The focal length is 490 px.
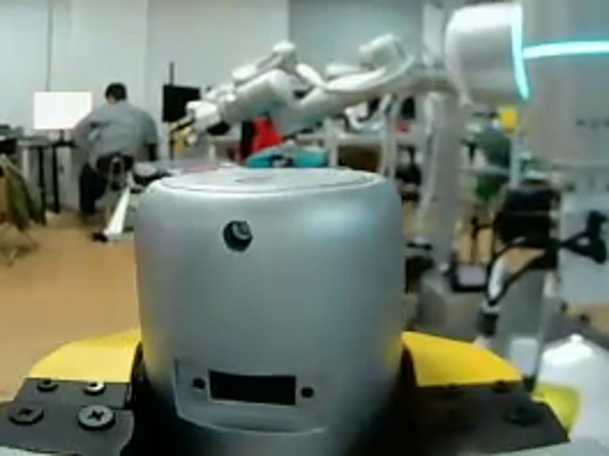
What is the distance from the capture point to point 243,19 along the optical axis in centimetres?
444.7

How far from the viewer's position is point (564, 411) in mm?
345

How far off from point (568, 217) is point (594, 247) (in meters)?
0.027

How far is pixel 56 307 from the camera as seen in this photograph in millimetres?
2410

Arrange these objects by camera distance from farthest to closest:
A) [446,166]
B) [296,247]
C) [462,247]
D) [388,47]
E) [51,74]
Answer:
[51,74], [462,247], [446,166], [388,47], [296,247]

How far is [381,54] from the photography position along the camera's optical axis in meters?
1.348

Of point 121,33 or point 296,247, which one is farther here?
point 121,33

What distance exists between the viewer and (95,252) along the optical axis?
11.058 feet

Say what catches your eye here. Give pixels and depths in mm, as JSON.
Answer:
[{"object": "probe", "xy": [268, 344], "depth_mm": 75}]

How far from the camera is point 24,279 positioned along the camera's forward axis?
2.707 meters

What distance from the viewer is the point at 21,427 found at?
0.067 meters

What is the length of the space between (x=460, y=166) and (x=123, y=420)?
2.250m

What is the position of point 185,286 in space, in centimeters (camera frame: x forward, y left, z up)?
(7.6, 1.9, -1.0)

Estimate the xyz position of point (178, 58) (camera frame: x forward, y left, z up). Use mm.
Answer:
(4388, 1215, 1605)

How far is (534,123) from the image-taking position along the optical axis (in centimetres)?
30.1

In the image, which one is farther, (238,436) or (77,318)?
(77,318)

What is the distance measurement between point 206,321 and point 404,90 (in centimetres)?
145.1

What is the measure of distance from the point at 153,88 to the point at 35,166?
1.390 meters
